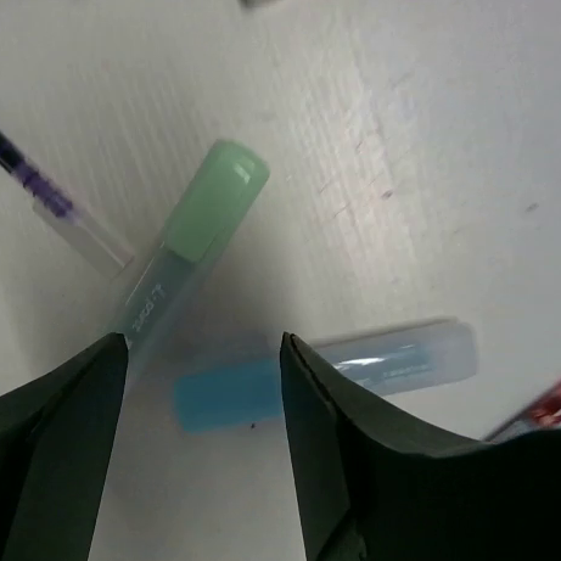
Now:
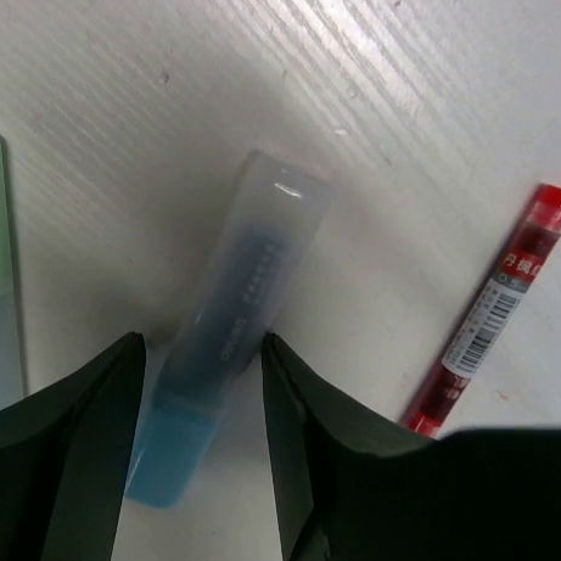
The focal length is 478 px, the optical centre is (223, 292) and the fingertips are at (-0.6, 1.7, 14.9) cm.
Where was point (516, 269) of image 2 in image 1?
[541, 420]
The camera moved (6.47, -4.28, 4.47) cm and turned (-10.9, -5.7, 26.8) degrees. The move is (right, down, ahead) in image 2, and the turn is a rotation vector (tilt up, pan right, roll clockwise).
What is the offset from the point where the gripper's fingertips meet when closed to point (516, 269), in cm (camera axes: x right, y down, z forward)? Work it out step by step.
Same point in image 1: (541, 420)
Lens distortion: small
With the camera's turn undone = (541, 420) rotated by (10.9, 5.7, -26.8) degrees = (617, 157)
Parallax in y = 157 - 269 = -112 px
Pixels from centre = 157 - 292 = -135 px
Depth = (focal length * move down - pixels from centre * move ahead) / parallax = (478 * (-4.28) - (-135) * 4.47) / (-112) = (-2045.84 - (-603.45)) / (-112) = -1442.39 / (-112) = 12.9 cm
Right of the camera = (x - centre x) * depth / focal length = (516 - 223) * 12.9 / 478 = 7.9 cm
Down from the camera = (y - centre y) * depth / focal length = (269 - 292) * 12.9 / 478 = -0.6 cm
From the fingertips = (right, down, depth) - fingertips = (7.9, -0.6, 12.9) - (-0.6, 1.7, 14.9) = (8.5, -2.3, -2.0) cm
Would closing now pinch that exact spot? no
